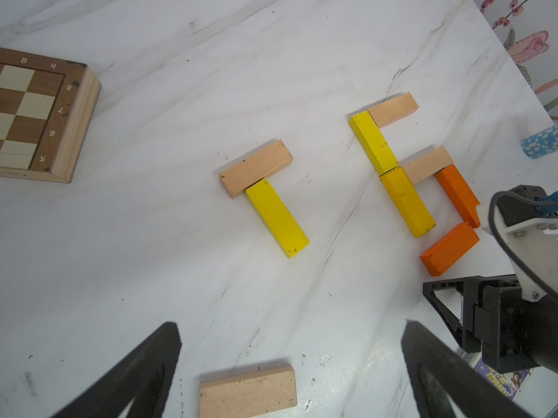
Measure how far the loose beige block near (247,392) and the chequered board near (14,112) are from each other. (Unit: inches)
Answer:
My estimate is 13in.
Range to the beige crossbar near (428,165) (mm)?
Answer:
It's roughly 326mm from the lens.
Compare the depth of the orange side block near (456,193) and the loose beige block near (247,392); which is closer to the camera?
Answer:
The loose beige block is the nearer one.
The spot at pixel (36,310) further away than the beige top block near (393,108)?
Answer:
Nope
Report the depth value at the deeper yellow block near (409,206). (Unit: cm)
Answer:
About 30cm from the camera.
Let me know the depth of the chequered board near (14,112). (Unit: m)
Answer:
I'd estimate 0.24m.
